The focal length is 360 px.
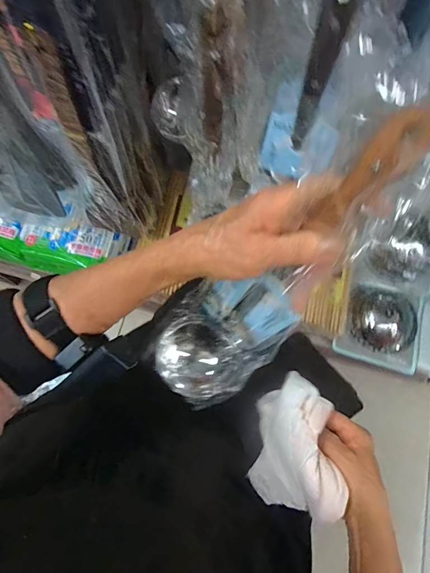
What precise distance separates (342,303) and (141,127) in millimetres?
471

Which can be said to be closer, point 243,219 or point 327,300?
point 243,219

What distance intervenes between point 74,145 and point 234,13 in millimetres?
242

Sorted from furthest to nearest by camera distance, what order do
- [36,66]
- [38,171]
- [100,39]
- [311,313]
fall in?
[311,313] → [38,171] → [100,39] → [36,66]

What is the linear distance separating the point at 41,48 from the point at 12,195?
0.26m

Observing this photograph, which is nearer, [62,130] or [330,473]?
[330,473]

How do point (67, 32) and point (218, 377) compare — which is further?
point (218, 377)

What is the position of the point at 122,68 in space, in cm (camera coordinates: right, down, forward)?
(-11.0, -25.8, 43.0)

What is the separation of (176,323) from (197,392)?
8.0 centimetres

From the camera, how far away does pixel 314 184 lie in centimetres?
24.2

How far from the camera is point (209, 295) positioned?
1.277 feet

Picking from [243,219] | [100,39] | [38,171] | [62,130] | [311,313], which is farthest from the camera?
[311,313]

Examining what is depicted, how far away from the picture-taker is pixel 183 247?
266mm

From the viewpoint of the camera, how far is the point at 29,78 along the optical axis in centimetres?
35.3

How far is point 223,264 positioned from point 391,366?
620 mm

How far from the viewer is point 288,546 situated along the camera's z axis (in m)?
0.43

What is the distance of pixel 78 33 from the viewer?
307 mm

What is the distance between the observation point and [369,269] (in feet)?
2.53

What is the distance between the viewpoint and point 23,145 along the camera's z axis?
0.45 meters

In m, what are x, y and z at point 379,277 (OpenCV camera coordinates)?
(0.360, -0.020, 0.795)

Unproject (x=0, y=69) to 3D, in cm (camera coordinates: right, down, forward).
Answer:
(-20.9, -21.2, 35.5)

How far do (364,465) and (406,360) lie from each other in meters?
0.43

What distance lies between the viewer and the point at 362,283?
75.9 centimetres
